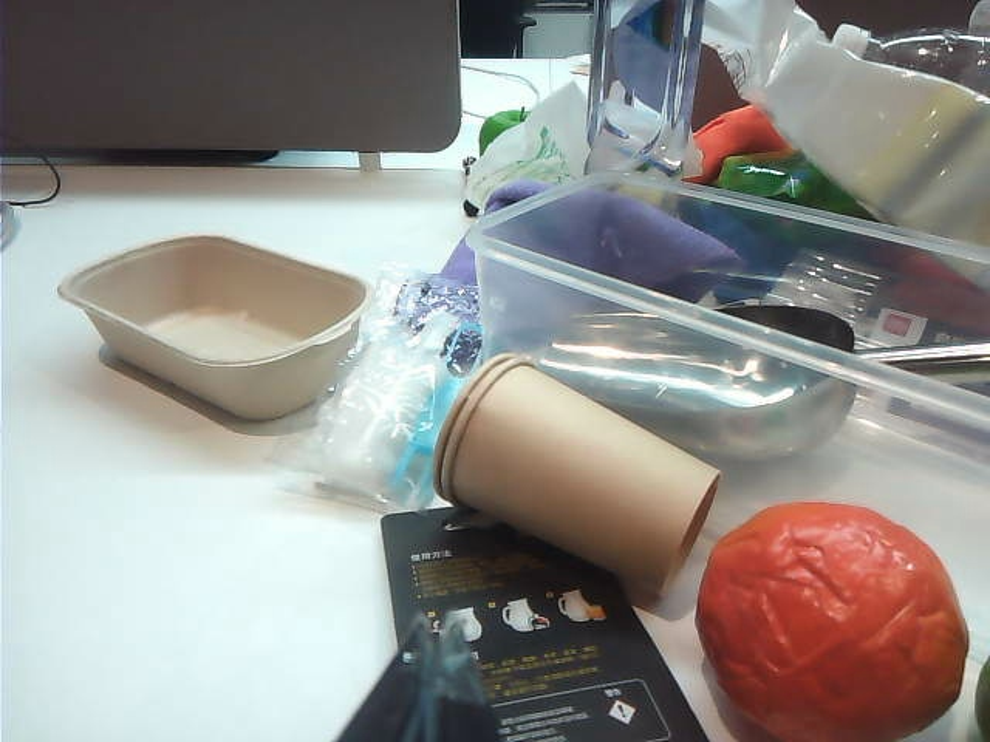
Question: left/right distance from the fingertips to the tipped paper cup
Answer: right 0.035 m

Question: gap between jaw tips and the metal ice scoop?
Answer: roughly 0.211 m

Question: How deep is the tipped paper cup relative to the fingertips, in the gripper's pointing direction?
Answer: roughly 0.145 m

